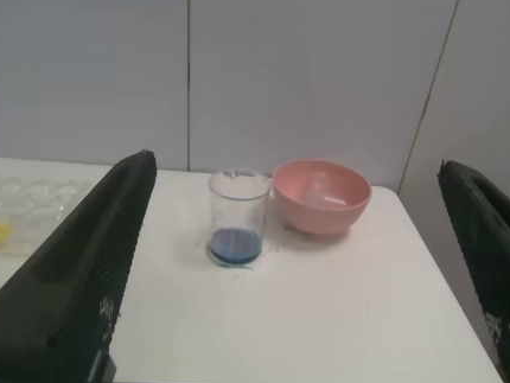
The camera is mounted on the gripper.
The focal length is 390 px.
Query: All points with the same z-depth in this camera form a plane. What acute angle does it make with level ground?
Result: 59 deg
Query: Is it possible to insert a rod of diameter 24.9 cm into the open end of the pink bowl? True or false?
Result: false
